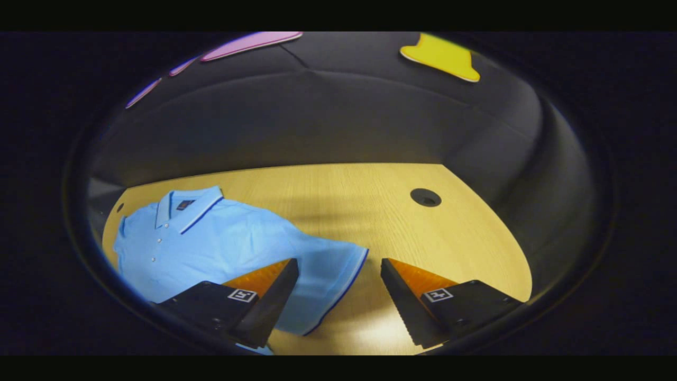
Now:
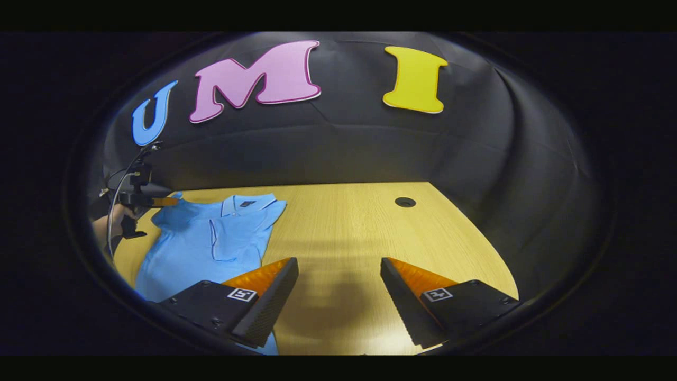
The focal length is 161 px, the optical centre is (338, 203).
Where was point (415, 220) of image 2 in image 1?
[450, 226]
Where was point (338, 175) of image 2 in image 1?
[329, 149]
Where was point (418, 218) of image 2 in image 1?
[452, 223]
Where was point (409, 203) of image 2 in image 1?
[435, 196]
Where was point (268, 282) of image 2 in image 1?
on the gripper
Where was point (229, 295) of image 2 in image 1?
on the gripper
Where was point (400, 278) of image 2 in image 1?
on the gripper
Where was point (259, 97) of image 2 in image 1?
out of view
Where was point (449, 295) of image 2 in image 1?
on the gripper
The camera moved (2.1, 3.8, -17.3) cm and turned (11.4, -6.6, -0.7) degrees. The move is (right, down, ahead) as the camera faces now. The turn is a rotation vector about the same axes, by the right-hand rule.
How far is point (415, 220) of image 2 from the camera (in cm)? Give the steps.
Match in image 1: (450, 226)
Lens distortion: too large to triangulate
Estimated depth: about 34.6 cm
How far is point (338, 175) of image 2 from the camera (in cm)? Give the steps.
Match in image 1: (329, 149)
Lens distortion: too large to triangulate
Estimated depth: about 52.2 cm
